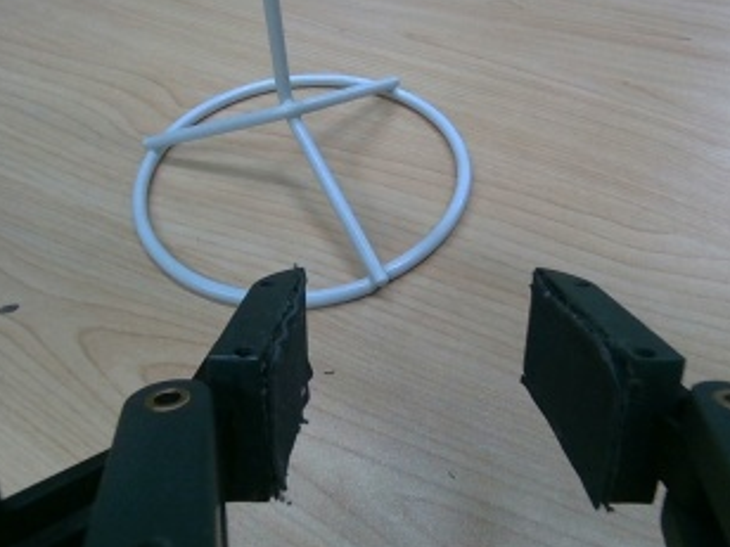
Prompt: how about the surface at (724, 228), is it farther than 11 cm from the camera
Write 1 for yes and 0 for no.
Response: 1

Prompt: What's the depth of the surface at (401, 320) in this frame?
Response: Approx. 16.5 cm.

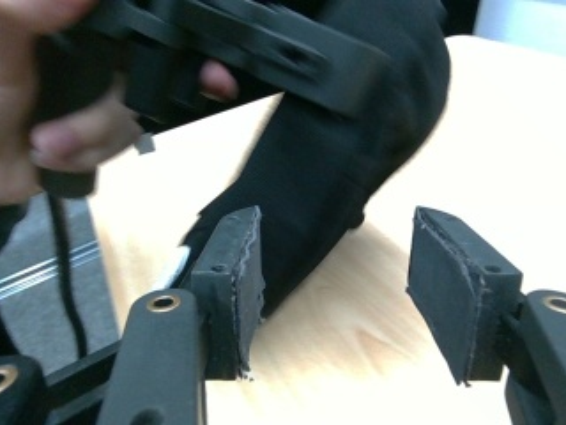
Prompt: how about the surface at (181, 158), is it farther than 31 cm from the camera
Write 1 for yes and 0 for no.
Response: 1

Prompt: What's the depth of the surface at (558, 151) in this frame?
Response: Approx. 32.8 cm.

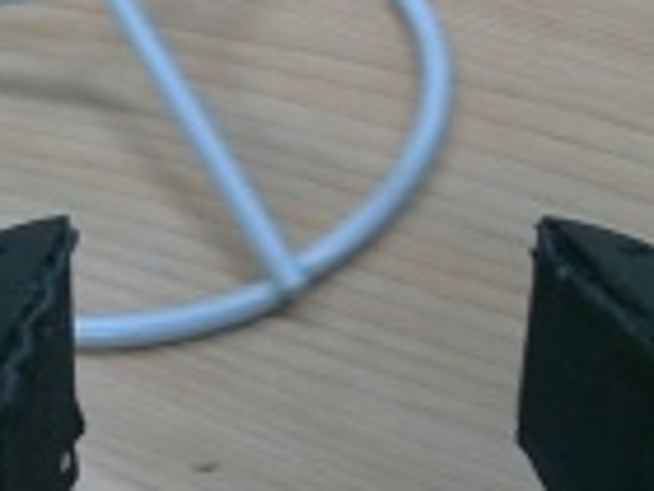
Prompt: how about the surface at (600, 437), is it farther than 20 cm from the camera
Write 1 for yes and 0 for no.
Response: 0

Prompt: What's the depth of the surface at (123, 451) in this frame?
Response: Approx. 16.2 cm.

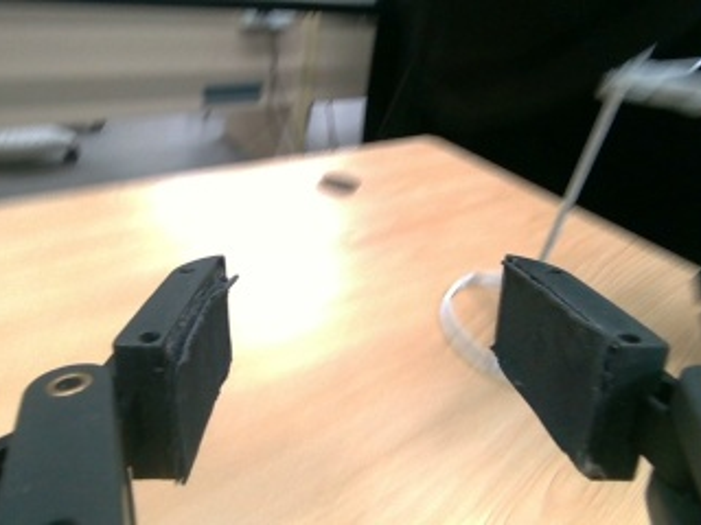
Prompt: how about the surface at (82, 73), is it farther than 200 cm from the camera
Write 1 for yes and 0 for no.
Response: 0

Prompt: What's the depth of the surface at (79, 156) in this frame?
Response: Approx. 174.6 cm.

